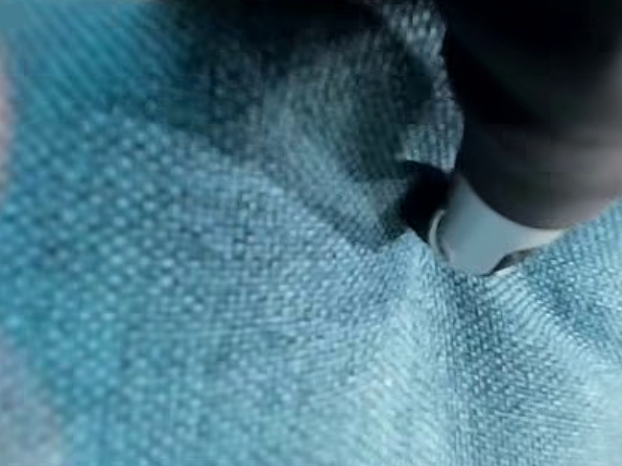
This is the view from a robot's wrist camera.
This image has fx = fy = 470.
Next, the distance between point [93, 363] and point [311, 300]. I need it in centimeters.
4.3
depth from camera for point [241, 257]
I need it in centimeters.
9.9
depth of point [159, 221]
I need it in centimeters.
9.6
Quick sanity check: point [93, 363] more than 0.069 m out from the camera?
Yes
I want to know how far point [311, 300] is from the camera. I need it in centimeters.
10.3
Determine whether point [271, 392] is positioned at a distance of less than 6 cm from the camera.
No
